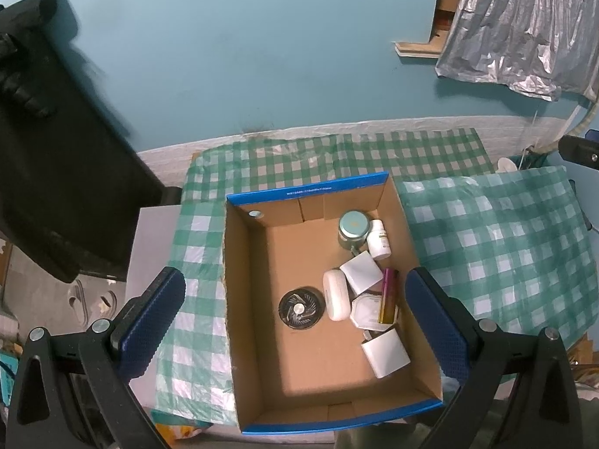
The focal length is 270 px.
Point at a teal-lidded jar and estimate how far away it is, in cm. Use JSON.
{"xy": [355, 229], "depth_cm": 35.6}
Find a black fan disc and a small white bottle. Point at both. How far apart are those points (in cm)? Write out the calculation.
Black fan disc: pixel (302, 308), depth ≈ 34.1 cm
Small white bottle: pixel (378, 240), depth ≈ 37.4 cm
Offset in the image plane ≈ 14.4 cm
Depth offset = 37.4 − 34.1 = 3.3 cm
Total distance = √(offset in the image plane² + depth offset²) = √(14.4² + 3.3²) = 14.8 cm
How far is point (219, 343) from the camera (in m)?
0.35
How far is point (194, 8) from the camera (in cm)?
52.2
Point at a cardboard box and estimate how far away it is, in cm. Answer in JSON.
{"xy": [251, 333], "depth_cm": 33.3}
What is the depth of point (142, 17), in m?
0.51
